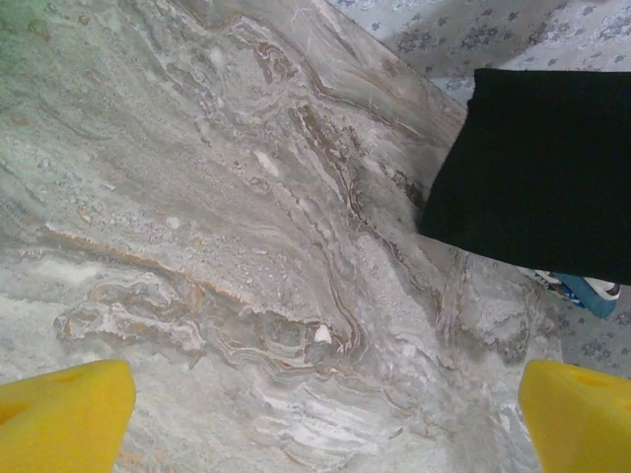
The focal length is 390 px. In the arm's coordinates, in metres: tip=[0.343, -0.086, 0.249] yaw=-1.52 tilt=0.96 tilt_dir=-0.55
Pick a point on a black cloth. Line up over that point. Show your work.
Black cloth: pixel (530, 189)
Going straight down, the gripper lands at: (117, 363)
Gap right in the picture ≈ 0.349 m
Gap up in the picture ≈ 0.176 m
Picture right, in the arm's axes = (cos(yaw), sin(yaw)) = (cos(-1.52), sin(-1.52)) = (0.051, -0.999)
Picture up, in the arm's axes = (-sin(yaw), cos(yaw)) = (0.999, 0.051)
Move = gap right × picture right + gap up × picture up = 0.349 × (0.051, -0.999) + 0.176 × (0.999, 0.051) = (0.194, -0.340) m
New position = tip + move = (0.343, -0.086) + (0.194, -0.340) = (0.537, -0.426) m
Distance to move = √(0.194² + (-0.340)²) = 0.391 m
Lined up already (within 0.02 m)? 0.391 ≥ 0.02, so no
